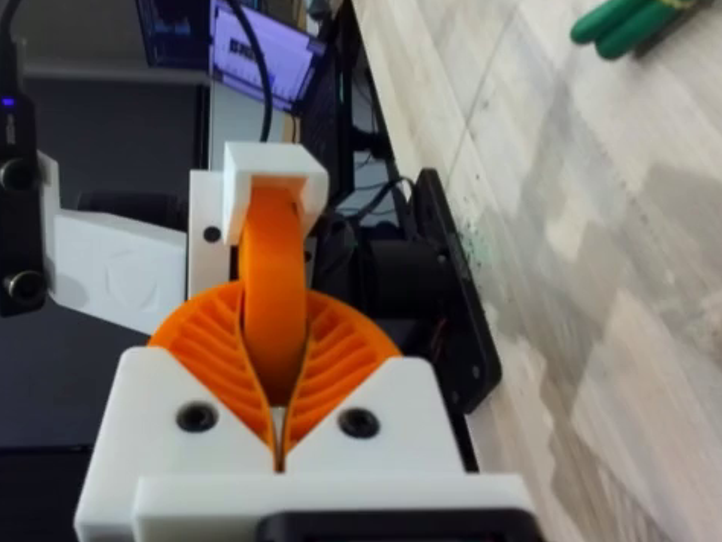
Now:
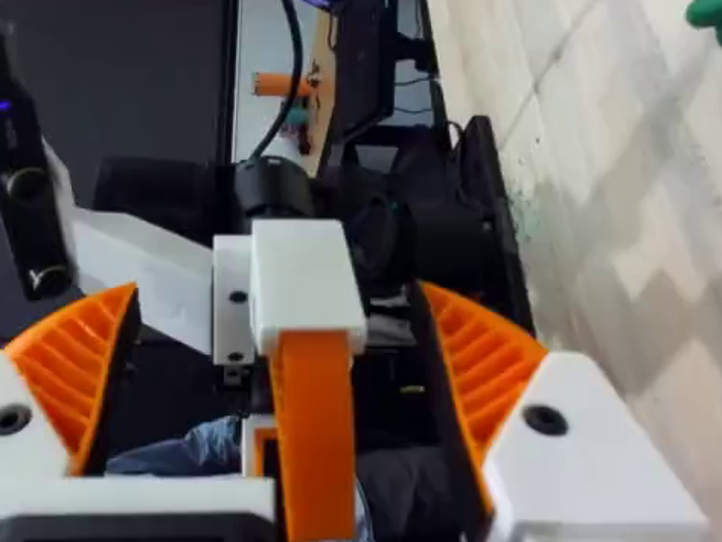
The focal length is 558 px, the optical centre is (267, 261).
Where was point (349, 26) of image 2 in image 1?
[310, 125]
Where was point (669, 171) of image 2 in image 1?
[582, 169]
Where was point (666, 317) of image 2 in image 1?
[599, 293]
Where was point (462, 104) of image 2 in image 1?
[412, 163]
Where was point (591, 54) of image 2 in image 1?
[510, 93]
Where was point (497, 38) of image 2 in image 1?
[435, 102]
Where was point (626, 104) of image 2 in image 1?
[542, 125]
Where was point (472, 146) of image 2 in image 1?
[423, 194]
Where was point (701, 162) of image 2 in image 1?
[604, 154]
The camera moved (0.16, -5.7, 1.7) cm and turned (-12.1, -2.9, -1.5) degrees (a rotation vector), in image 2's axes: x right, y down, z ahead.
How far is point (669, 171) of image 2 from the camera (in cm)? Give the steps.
In image 1: (582, 169)
Lens distortion: small
Corrected for the turn = (582, 169) rotated by (12.1, 2.9, 1.5) degrees = (645, 46)
Disparity in y = 46 - 171 = -125 px
Pixels from centre = 46 - 261 = -215 px
Depth = (focal length * move down - pixels from centre * move ahead) / disparity = (558 * (-5.7) - (-215) * 1.7) / (-125) = (-3180.6 - (-365.5)) / (-125) = -2815.1 / (-125) = 22.5 cm
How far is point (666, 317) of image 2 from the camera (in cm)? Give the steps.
In image 1: (599, 293)
Lens distortion: small
Corrected for the turn = (599, 293) rotated by (12.1, 2.9, 1.5) degrees = (642, 183)
Disparity in y = 183 - 317 = -134 px
Pixels from centre = 183 - 261 = -78 px
Depth = (focal length * move down - pixels from centre * move ahead) / disparity = (558 * (-5.7) - (-78) * 1.7) / (-134) = (-3180.6 - (-132.6)) / (-134) = -3048 / (-134) = 22.7 cm
